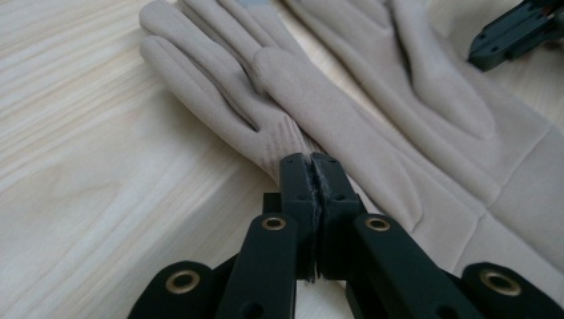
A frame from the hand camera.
Query: Would pixel (250, 17) be more than 8 inches from the camera in this shot?
Result: Nope
Query: Can you measure pixel (250, 17) to pixel (346, 269) in inches?
Result: 5.7 inches
Query: So how far is pixel (59, 144) from pixel (274, 182) in inches?
Result: 3.6 inches
Query: Tell me which of pixel (346, 269) and pixel (274, 182) is more distant from the lens.
Result: Pixel (274, 182)
Query: From this vantage point, how far off is pixel (375, 188) in inches?
Result: 5.1 inches
